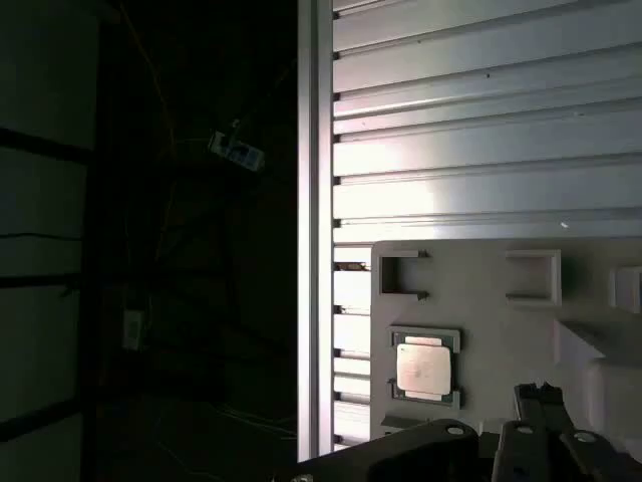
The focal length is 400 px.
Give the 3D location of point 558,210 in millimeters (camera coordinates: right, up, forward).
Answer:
(174, 28, 286)

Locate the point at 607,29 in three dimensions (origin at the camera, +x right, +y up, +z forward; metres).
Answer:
(0.206, 0.156, 0.281)

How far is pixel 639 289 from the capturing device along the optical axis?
0.233 metres

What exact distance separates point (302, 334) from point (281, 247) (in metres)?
0.973

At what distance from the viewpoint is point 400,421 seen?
11.80 inches

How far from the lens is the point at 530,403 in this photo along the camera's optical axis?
122mm

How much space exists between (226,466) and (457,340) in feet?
4.266

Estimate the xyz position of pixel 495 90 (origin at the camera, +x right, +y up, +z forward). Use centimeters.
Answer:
(13.5, 12.1, 30.3)

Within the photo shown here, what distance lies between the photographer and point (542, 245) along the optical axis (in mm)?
284

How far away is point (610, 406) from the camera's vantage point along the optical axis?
6.40 inches

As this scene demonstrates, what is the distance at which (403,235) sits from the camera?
320mm

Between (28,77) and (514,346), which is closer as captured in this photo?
(514,346)

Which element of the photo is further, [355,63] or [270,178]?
[270,178]

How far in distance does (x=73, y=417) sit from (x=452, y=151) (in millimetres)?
1832

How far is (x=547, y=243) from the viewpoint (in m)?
0.283

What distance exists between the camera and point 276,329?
4.242 feet

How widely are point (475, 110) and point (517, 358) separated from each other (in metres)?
0.189

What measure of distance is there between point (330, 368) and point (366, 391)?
0.035m

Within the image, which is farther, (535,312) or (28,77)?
(28,77)

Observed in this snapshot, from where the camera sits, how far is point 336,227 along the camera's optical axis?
0.340 metres

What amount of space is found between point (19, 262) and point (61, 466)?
815 mm
